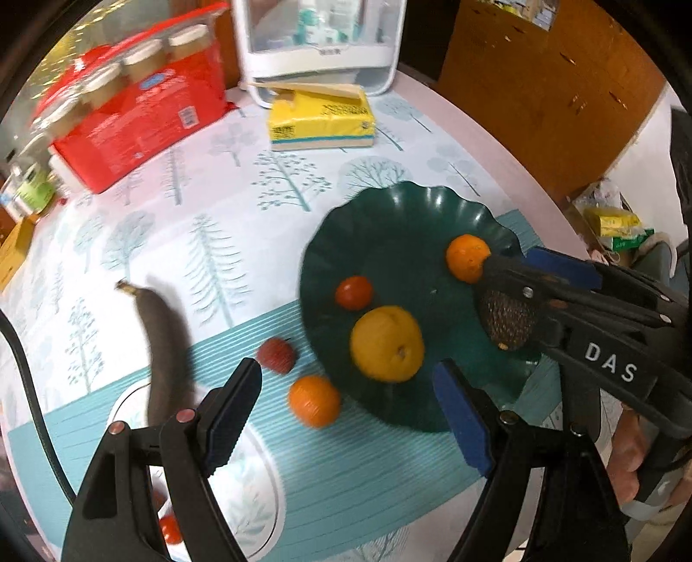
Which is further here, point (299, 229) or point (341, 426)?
point (299, 229)

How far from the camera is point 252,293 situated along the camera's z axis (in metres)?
0.232

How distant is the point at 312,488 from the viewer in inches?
6.76

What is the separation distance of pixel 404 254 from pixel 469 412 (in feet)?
0.619

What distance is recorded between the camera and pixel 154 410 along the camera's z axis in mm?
152

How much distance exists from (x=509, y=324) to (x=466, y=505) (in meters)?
0.171

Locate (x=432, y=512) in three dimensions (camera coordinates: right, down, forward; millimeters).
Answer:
(77, 193, 164)

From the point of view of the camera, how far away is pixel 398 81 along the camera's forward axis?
1.392 ft

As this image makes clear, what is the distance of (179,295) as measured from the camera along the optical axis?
22.6 cm

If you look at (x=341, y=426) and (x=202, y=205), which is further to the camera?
(x=202, y=205)

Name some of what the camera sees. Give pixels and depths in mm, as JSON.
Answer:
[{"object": "orange", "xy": [314, 400], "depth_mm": 169}]

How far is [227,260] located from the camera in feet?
0.799

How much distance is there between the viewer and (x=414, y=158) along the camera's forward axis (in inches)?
12.39

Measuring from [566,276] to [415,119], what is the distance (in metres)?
0.363

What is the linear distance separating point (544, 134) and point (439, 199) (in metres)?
1.566

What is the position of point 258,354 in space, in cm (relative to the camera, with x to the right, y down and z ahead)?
(-6.5, 4.7, 19.2)

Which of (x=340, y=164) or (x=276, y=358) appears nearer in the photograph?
(x=276, y=358)

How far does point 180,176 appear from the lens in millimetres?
288
